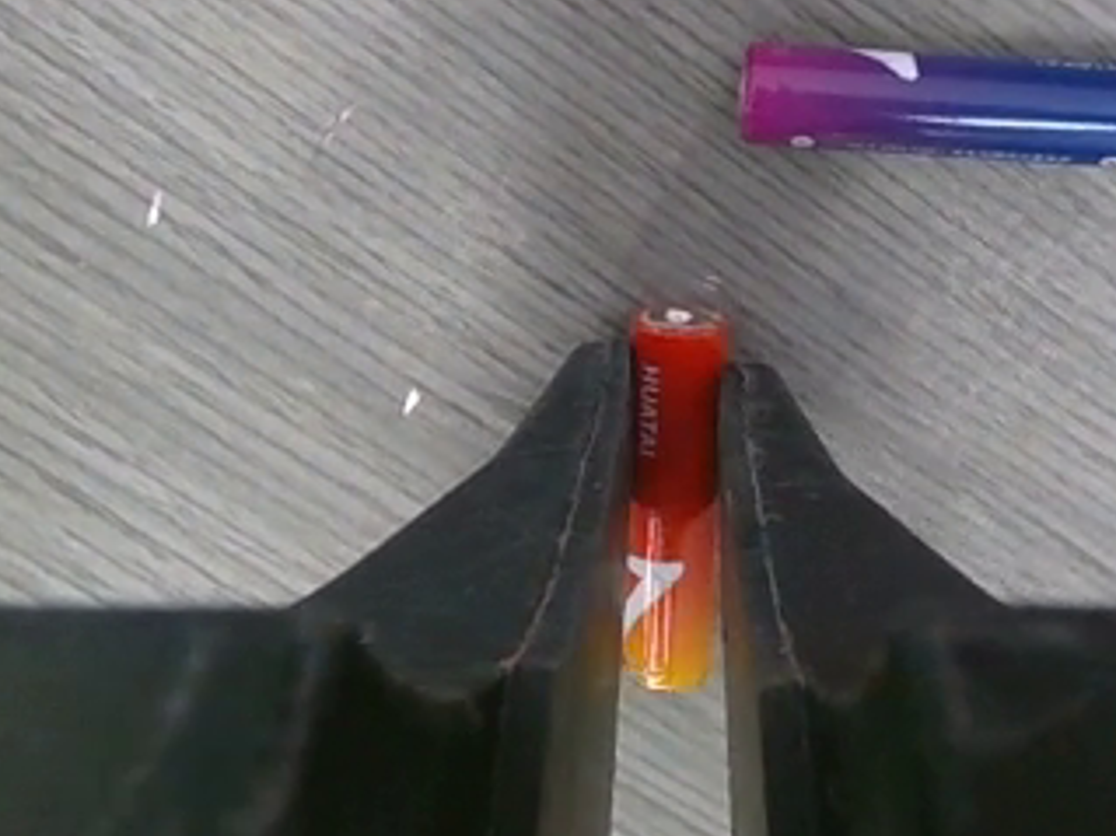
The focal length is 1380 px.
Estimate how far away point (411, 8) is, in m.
0.140
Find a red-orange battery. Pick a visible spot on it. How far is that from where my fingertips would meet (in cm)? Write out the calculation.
Where the fingertips would meet: pixel (672, 388), depth ≈ 14.9 cm
Red-orange battery: pixel (680, 344), depth ≈ 13.9 cm
Ahead = object depth - fingertip depth = 13.9 - 14.9 = -1.0 cm
Right of the fingertips ≈ 0.1 cm
Down from the fingertips ≈ -0.6 cm
Straight-line distance = √(ahead² + right² + down²) = √((-1.0)² + 0.1² + (-0.6)²) = 1.2 cm
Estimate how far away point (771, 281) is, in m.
0.147
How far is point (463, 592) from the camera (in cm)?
8.2
